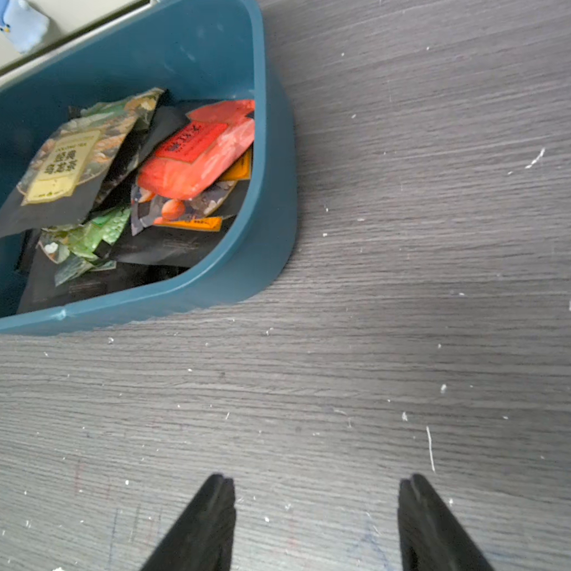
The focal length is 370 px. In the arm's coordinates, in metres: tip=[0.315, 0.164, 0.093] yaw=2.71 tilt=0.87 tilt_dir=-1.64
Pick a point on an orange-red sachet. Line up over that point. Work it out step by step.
Orange-red sachet: at (195, 159)
Going straight down, the gripper lands at: (399, 460)
Offset right in the image ≈ -0.086 m
Offset up in the image ≈ 0.133 m
Image right, in the arm's axes = (cos(yaw), sin(yaw)) = (cos(2.71), sin(2.71)) = (-0.908, 0.418)
Image up, in the arm's axes = (-sin(yaw), cos(yaw)) = (-0.418, -0.908)
Move = offset right × image right + offset up × image up = -0.086 × (-0.908, 0.418) + 0.133 × (-0.418, -0.908) = (0.022, -0.157) m
Goal = tip + move = (0.315, 0.164) + (0.022, -0.157) = (0.337, 0.007) m
Length of the move = √(0.022² + (-0.157)²) = 0.159 m
Lined up to begin with (within 0.02 m)? 0.159 ≥ 0.02, so no
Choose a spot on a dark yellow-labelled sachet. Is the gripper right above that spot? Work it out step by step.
Dark yellow-labelled sachet: at (62, 165)
Going straight down, the gripper lands at: (399, 460)
Offset right in the image ≈ -0.167 m
Offset up in the image ≈ 0.140 m
Image right, in the arm's axes = (cos(yaw), sin(yaw)) = (cos(2.71), sin(2.71)) = (-0.908, 0.418)
Image up, in the arm's axes = (-sin(yaw), cos(yaw)) = (-0.418, -0.908)
Move = offset right × image right + offset up × image up = -0.167 × (-0.908, 0.418) + 0.140 × (-0.418, -0.908) = (0.093, -0.197) m
Goal = tip + move = (0.315, 0.164) + (0.093, -0.197) = (0.408, -0.033) m
Length of the move = √(0.093² + (-0.197)²) = 0.218 m
Lined up (within 0.02 m)? 0.218 ≥ 0.02, so no
